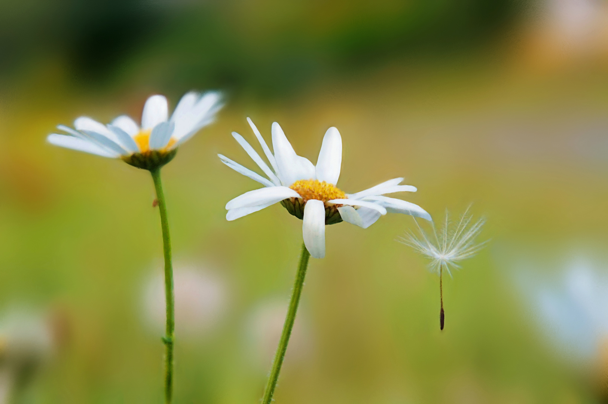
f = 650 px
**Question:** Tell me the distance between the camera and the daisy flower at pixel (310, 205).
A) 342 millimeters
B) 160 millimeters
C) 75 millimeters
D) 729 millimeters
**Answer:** C

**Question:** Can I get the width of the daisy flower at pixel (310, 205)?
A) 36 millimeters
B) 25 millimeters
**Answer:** B

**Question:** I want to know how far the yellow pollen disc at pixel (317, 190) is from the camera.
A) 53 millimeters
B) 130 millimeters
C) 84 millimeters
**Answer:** C

